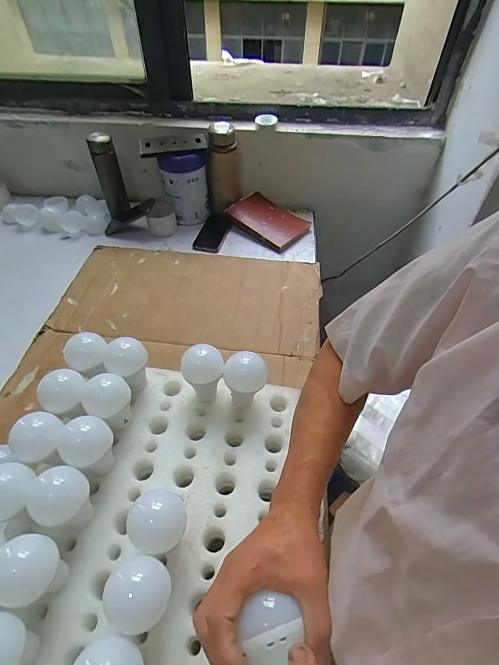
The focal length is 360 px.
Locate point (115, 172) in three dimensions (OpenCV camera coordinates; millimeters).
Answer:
(-368, -439, 993)

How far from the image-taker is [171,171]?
0.947 m

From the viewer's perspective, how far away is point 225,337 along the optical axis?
777 millimetres

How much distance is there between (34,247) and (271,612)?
104.6 cm

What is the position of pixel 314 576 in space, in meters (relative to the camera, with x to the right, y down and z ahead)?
(0.051, 0.193, 0.287)

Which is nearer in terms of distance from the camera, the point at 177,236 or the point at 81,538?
the point at 81,538

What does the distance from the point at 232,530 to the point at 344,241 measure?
0.922 metres

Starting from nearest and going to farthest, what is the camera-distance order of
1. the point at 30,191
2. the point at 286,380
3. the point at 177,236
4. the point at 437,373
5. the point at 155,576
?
the point at 437,373, the point at 155,576, the point at 286,380, the point at 177,236, the point at 30,191

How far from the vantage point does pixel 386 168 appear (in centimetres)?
100.4

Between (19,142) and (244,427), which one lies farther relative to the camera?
(19,142)

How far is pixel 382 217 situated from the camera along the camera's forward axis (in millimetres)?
1099

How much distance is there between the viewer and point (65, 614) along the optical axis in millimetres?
422

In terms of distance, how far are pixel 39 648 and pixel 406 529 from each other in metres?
0.427

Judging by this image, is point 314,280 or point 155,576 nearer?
point 155,576

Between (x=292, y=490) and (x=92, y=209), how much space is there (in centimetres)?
101.5

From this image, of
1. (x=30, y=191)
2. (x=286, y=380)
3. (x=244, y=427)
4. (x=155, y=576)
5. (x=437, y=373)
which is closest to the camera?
(x=437, y=373)

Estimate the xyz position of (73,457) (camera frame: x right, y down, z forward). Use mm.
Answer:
(-224, 159, 461)

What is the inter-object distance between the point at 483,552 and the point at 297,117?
3.374 ft

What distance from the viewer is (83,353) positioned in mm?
566

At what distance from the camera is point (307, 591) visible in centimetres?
28.0

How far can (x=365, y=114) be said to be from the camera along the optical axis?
37.68 inches

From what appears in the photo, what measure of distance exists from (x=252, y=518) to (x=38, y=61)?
189.2 cm

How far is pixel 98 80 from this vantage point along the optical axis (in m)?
0.970
